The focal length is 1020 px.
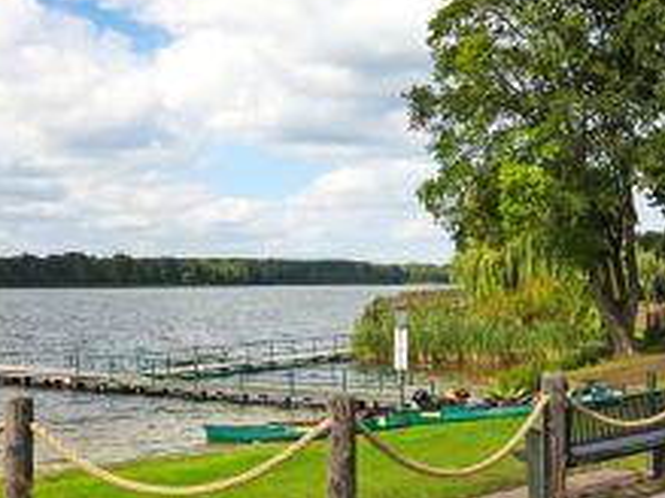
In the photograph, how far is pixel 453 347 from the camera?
40.3m

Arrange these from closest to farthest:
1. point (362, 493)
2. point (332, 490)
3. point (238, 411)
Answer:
point (332, 490), point (362, 493), point (238, 411)

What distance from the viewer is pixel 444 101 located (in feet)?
113

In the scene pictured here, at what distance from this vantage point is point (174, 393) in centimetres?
3901

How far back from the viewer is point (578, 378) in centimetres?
2829

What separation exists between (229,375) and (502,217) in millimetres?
16779

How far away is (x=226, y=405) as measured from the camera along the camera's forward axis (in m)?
36.3

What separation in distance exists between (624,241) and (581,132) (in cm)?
601

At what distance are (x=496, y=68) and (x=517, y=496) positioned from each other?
81.6 feet

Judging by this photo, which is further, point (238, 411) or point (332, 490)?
point (238, 411)

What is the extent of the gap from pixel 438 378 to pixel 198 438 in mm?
13063

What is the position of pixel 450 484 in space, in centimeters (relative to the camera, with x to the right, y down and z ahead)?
(132, 262, 1118)

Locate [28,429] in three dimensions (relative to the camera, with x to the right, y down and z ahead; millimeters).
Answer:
(-2319, 1395, 7835)

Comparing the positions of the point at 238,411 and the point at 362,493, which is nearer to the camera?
the point at 362,493

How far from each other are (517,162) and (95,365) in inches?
1155

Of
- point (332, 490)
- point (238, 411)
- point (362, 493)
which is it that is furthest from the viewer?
point (238, 411)

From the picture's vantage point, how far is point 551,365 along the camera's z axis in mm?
33407

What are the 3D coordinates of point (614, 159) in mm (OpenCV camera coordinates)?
(8422, -2619, 30422)

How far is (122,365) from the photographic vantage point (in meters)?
52.8

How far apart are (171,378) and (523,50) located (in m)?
19.1

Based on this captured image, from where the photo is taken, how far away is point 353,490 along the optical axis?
7.39 metres

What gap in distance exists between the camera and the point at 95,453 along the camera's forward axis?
993 inches
